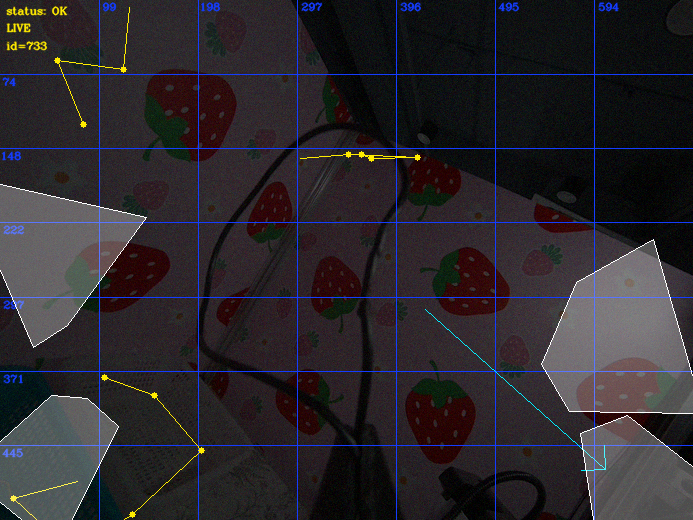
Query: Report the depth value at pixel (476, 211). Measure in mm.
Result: It's about 781 millimeters away.
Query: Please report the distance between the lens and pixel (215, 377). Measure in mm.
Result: It's roughly 1005 millimeters from the lens.
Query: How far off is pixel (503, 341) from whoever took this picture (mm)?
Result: It's 691 millimeters away.
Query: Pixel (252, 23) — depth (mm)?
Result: I'd estimate 634 millimeters.
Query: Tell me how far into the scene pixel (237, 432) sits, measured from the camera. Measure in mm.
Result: I'd estimate 678 millimeters.
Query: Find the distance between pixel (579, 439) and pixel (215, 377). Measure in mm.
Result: About 1039 millimeters, straight-line.
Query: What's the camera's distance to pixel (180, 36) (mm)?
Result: It's about 552 millimeters away.
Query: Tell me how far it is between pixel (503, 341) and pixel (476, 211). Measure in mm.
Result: Best guess: 322 millimeters.
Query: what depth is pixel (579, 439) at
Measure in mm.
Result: Around 602 millimeters.
